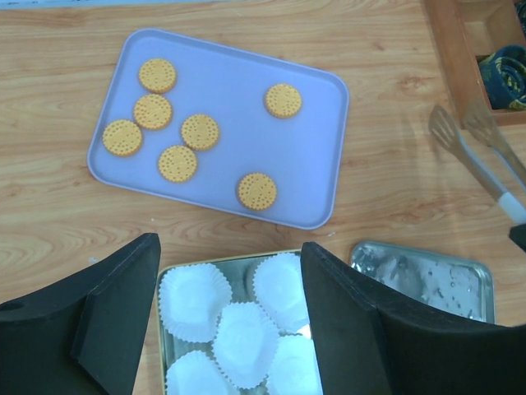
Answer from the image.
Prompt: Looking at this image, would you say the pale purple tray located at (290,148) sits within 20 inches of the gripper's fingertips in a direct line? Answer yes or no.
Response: yes

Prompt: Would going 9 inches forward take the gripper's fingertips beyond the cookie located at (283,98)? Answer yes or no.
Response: no

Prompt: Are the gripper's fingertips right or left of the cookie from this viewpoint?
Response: left

